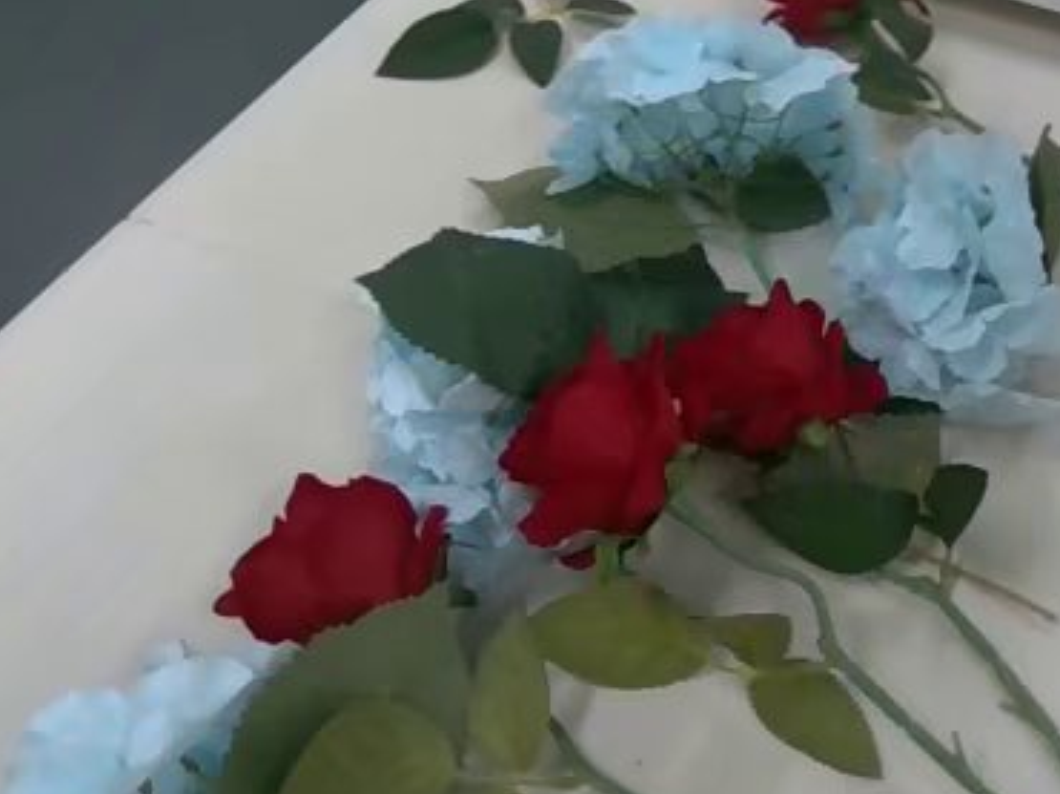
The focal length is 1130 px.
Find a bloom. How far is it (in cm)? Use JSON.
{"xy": [749, 379], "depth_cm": 45.0}
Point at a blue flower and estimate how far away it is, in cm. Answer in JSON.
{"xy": [952, 285], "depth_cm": 47.5}
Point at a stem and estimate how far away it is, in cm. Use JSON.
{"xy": [577, 761], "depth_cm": 41.4}
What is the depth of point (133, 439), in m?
0.490
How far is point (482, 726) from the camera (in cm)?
39.4
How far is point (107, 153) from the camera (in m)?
1.702
